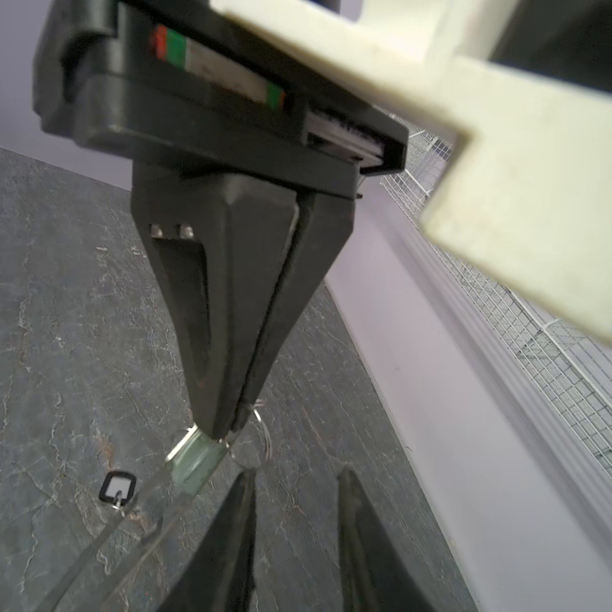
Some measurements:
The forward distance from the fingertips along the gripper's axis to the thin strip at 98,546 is 0.102 metres.
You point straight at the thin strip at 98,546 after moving 0.161 metres to the left and 0.207 metres down.
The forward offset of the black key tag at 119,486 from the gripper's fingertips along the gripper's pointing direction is 0.151 metres.
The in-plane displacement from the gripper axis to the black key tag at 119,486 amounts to 0.166 metres to the left and 0.205 metres down.
